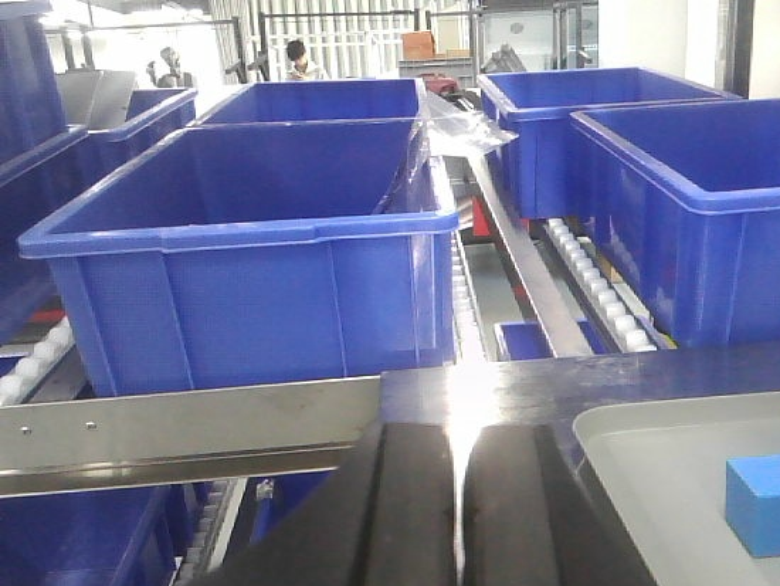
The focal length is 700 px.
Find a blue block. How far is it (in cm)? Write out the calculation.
Pixel: (776, 500)
Edge pixels: (776, 454), (776, 555)
Span in pixels = 555 − 454 = 101 px
Real span ≈ 4.9 cm
Depth = focal length × real span / span in pixels = 700 × 4.9 / 101 = 34.0 cm
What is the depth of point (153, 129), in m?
1.12
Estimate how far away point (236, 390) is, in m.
0.64
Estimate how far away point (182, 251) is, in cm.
57.4
